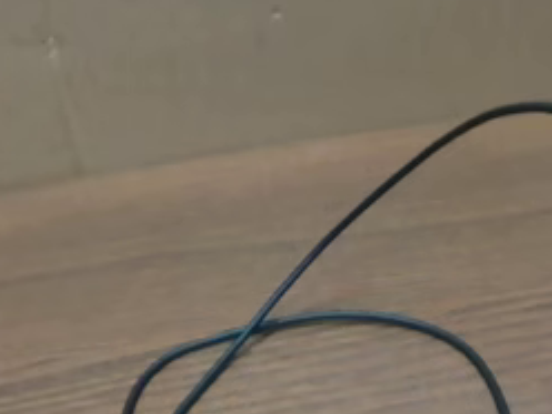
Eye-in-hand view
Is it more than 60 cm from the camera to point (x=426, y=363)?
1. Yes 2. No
2.
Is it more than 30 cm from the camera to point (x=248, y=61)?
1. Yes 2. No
1.
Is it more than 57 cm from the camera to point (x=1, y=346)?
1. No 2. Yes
1.
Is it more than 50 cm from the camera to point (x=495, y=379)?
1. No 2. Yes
1.
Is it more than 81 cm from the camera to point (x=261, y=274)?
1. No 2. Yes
1.
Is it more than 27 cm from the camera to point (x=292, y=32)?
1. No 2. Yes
2.
